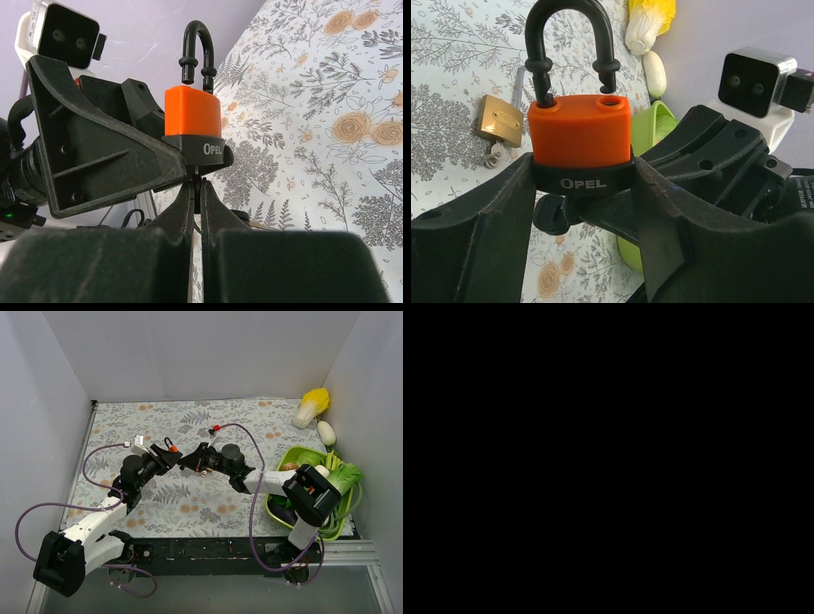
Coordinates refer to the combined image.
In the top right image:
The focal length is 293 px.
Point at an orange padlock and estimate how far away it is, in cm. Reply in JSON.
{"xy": [580, 128], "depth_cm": 11.7}
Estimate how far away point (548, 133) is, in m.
0.12
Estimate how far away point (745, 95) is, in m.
0.21
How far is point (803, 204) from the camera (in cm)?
21.2
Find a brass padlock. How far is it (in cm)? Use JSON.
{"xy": [498, 120], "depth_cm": 32.3}
